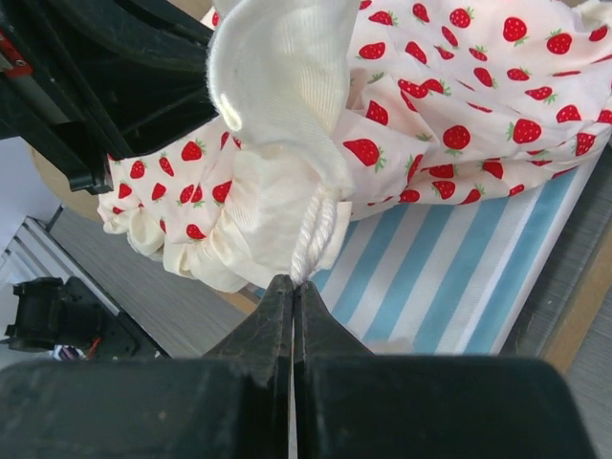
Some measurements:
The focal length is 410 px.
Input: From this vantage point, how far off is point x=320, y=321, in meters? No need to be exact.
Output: It's about 0.10 m away.
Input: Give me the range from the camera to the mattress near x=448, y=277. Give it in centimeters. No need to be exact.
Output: Approximately 34 cm.
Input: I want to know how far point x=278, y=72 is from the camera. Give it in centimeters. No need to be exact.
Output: Its depth is about 14 cm.
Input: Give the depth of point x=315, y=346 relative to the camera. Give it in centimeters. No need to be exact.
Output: The camera is 8 cm from point x=315, y=346.
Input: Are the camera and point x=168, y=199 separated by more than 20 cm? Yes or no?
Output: Yes.
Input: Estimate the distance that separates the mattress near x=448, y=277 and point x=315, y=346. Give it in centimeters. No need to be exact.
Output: Around 28 cm.
